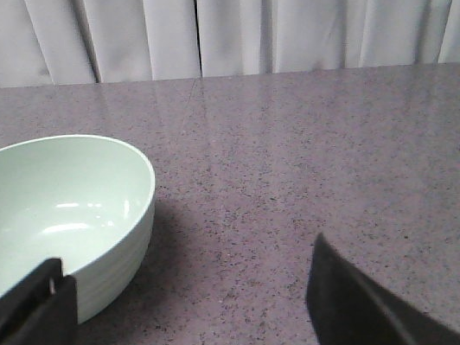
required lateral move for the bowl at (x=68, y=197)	left
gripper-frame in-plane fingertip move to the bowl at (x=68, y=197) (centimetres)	11.8 left, 10.7 down
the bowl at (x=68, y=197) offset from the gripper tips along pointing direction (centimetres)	29.2
